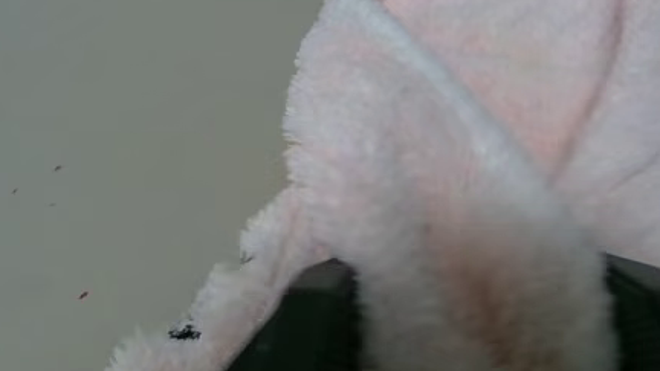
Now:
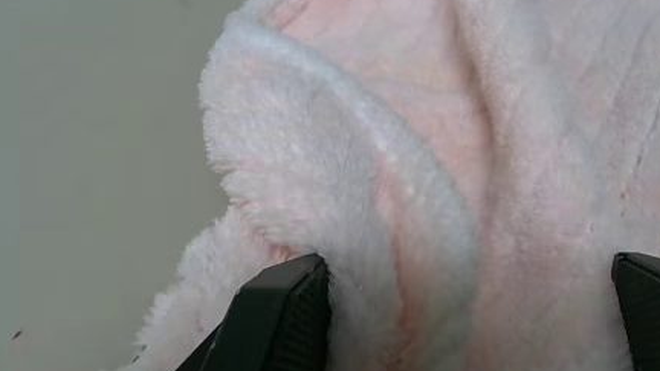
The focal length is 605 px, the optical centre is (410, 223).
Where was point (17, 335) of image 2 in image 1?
[107, 291]
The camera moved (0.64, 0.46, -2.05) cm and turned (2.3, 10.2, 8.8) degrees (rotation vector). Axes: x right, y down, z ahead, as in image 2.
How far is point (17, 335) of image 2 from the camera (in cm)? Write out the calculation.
In image 1: (107, 291)
Lens distortion: small
Without the rotation = (107, 291) rotated by (-2.3, -10.2, -8.8) degrees = (-27, 385)
Disparity in y = 385 - 335 = 50 px
Pixels from centre = 385 - 223 = 162 px
Depth = (focal length * move down - pixels from centre * move ahead) / disparity = (605 * 0.46 - 162 * (-2.05)) / 50 = (278.3 - (-332.1)) / 50 = 610.4 / 50 = 12.2 cm
